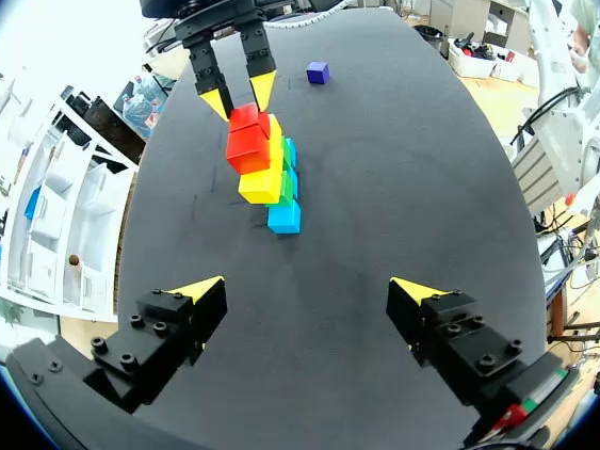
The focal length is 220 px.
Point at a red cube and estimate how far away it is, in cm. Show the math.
Location: (246, 143)
Endpoints: (242, 128), (252, 172)
Size in pixels = √((252 − 242)² + (172 − 128)²) = 45 px
Real size ≈ 4.0 cm
Distance from the camera = focal length × real size / size in pixels = 220 × 4.0 / 45 = 19.6 cm
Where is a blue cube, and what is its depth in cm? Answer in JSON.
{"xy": [285, 218], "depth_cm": 24.0}
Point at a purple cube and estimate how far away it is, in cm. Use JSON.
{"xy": [318, 70], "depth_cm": 34.2}
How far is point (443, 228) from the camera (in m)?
0.23
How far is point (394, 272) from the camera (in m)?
0.22
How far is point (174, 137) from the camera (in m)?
0.40
